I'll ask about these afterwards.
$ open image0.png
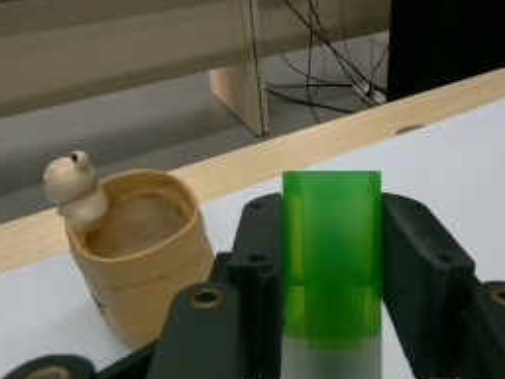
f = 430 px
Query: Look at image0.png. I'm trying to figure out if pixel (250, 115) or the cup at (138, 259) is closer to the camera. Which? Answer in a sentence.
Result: The cup at (138, 259) is nearer.
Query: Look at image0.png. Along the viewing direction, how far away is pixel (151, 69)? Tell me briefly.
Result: About 1.54 m from the camera.
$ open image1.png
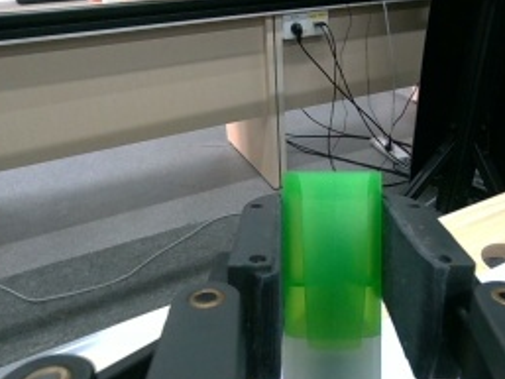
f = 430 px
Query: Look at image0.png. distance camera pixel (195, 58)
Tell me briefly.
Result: 1.58 m or so.
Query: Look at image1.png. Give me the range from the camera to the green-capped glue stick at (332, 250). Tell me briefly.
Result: Somewhere near 0.09 m.
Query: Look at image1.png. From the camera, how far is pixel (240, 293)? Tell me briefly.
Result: 0.07 m, roughly.
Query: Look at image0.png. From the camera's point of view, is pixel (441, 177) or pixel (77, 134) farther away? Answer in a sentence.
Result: Pixel (77, 134) is further away.
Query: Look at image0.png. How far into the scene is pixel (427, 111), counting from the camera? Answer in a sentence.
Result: I'd say 0.50 m.
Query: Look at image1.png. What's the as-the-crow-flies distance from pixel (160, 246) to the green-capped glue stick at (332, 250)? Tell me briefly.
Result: Somewhere around 1.50 m.
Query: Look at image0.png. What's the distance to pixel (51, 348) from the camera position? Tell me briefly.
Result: Roughly 0.26 m from the viewpoint.
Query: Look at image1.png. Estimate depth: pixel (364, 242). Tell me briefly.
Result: Somewhere near 0.09 m.
